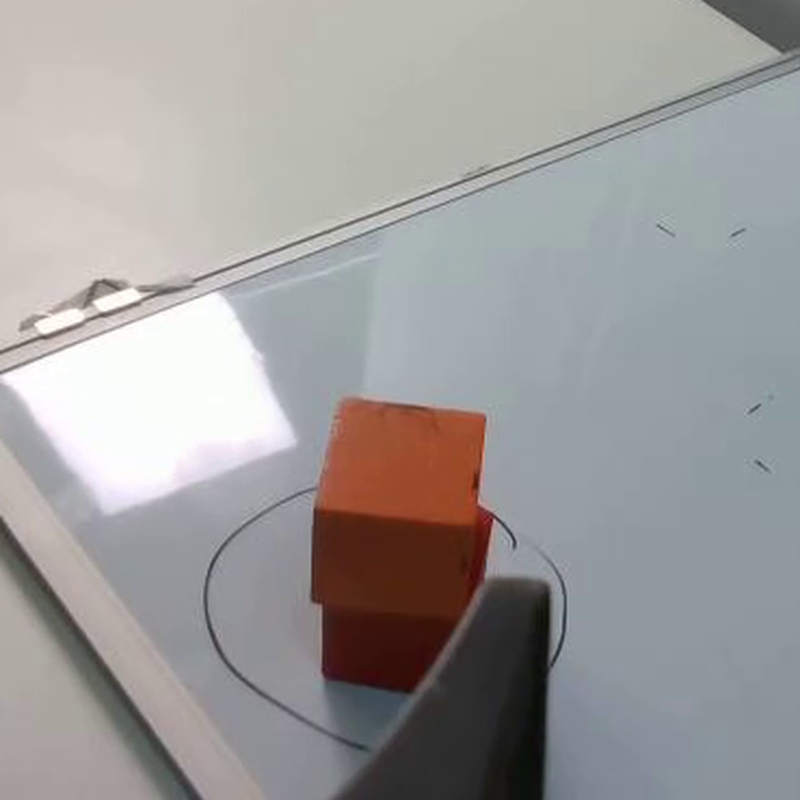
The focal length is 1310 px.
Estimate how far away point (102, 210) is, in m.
0.656
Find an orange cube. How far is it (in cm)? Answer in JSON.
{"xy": [394, 552], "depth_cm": 41.7}
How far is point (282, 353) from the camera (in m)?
0.594
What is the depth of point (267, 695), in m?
0.468
